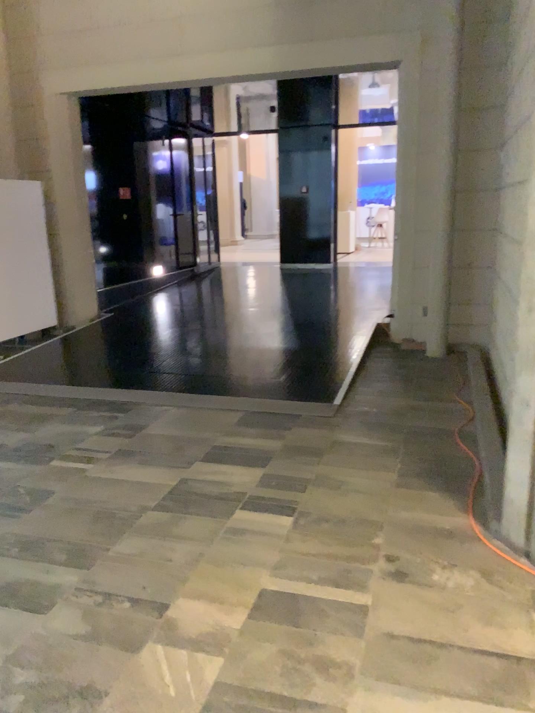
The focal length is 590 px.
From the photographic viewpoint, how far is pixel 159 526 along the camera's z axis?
9.56 ft

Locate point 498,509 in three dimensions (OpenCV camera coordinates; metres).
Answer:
(1.11, 0.77, 2.81)

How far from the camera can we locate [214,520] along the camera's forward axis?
2965 mm

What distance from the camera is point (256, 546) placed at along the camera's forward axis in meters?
2.73

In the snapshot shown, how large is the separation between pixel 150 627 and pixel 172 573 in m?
0.33

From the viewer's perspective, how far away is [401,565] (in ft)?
8.42

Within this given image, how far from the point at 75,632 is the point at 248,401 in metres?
2.72

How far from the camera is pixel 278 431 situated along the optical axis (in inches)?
163

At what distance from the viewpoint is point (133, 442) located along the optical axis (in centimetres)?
399

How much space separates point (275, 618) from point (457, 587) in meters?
0.76

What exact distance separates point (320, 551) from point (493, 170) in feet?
11.3

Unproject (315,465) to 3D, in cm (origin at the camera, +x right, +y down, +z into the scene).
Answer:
(29, 71, 359)

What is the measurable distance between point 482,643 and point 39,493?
93.4 inches

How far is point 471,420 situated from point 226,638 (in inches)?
102

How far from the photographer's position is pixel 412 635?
216 centimetres

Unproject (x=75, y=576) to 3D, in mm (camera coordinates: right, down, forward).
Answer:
(-817, 975, 2527)

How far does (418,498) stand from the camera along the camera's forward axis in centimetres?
313

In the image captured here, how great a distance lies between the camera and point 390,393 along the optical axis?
4867 mm
